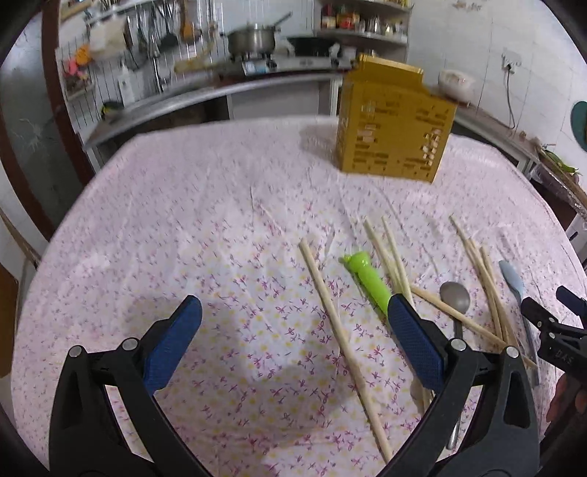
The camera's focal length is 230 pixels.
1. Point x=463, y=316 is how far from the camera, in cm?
I'd estimate 15.4 centimeters.
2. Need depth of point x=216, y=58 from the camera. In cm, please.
The camera is 102.8 centimeters from point x=216, y=58.
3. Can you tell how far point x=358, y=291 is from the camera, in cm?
18.5 centimeters or so.
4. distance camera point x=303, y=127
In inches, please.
15.9 inches or so.
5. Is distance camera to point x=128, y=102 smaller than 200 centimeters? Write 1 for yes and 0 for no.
1
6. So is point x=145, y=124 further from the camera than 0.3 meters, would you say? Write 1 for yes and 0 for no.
1
